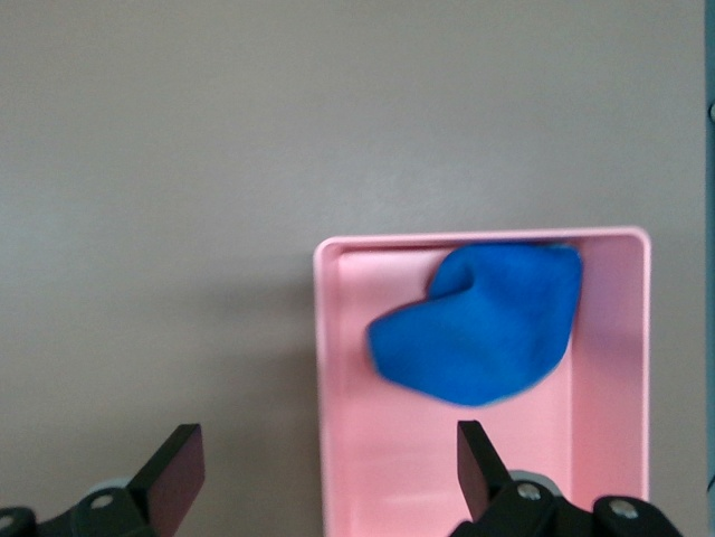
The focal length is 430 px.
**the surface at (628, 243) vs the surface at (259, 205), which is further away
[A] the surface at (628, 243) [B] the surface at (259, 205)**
B

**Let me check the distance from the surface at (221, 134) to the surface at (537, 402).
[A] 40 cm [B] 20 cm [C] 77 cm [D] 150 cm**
A

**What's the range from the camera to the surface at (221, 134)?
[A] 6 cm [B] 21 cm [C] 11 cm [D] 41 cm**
D

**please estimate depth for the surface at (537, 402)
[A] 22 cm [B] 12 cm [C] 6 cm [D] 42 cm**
D

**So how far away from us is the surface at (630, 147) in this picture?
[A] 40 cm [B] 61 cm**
A

